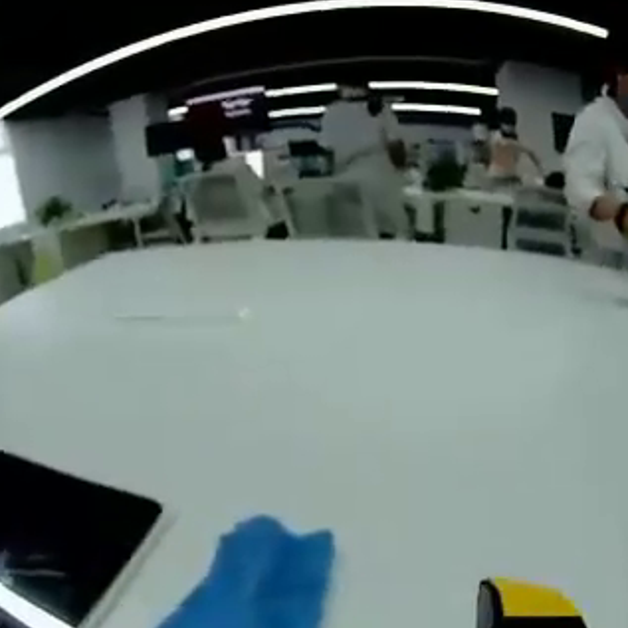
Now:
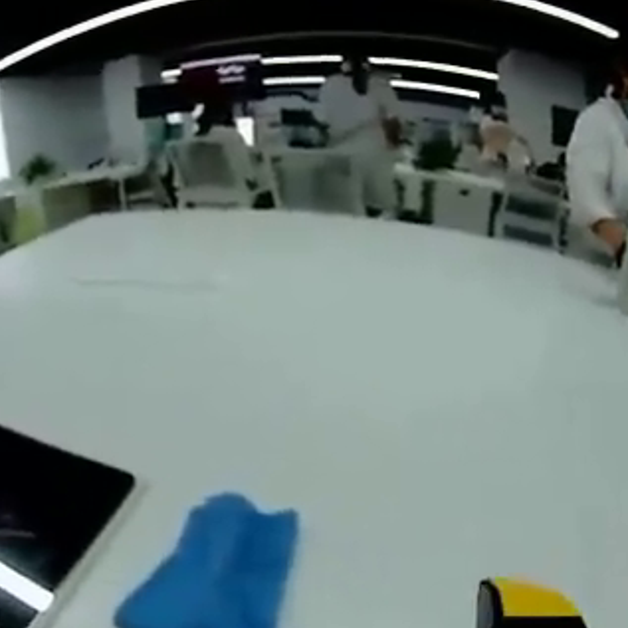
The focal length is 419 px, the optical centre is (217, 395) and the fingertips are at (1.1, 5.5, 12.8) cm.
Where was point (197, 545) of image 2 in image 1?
[229, 572]
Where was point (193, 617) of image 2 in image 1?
out of view
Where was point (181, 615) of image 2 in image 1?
out of view
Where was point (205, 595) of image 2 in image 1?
[239, 622]
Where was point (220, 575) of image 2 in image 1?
[255, 601]
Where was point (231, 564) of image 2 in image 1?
[265, 589]
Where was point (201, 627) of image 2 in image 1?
out of view
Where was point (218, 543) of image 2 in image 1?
[251, 569]
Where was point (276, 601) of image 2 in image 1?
[314, 625]
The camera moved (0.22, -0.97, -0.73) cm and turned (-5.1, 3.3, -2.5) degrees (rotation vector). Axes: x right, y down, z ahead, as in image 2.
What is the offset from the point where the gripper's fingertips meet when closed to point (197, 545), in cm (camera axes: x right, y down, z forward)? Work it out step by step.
Match in image 1: (229, 572)
Lens distortion: too large to triangulate
Estimated depth ~ 24.5 cm
Right of the camera ~ -1.2 cm
Down from the camera ~ 9.2 cm
Offset = (right, down, depth) - fingertips = (-1.2, 9.2, 24.5) - (1.1, 5.5, 12.8) = (-2.3, 3.7, 11.7) cm
Is that point where the fingertips would close? no
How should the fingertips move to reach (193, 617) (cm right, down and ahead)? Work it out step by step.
Match in image 1: out of view, so can't triangulate
Estimated depth ~ 20.0 cm
Right of the camera ~ -1.3 cm
Down from the camera ~ 11.8 cm
Offset = (right, down, depth) - fingertips = (-1.3, 11.8, 20.0) - (1.1, 5.5, 12.8) = (-2.4, 6.3, 7.2) cm
Is that point where the fingertips would close? no
